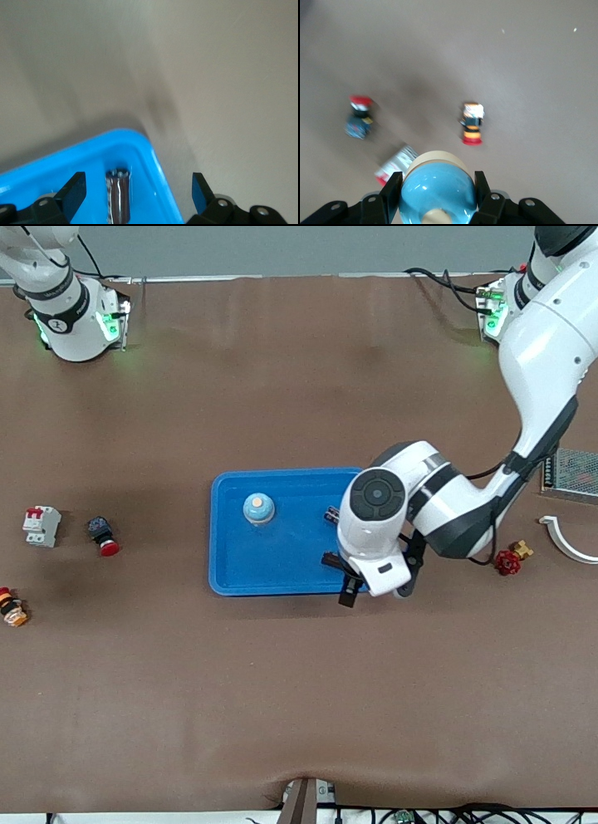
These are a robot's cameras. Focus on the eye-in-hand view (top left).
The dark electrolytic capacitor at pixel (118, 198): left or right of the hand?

left

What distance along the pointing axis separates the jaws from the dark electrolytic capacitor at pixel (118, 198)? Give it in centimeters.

3.8

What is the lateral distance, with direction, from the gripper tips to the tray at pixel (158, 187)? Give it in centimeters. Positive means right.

+1.9

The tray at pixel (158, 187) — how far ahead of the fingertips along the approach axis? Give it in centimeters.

3.5

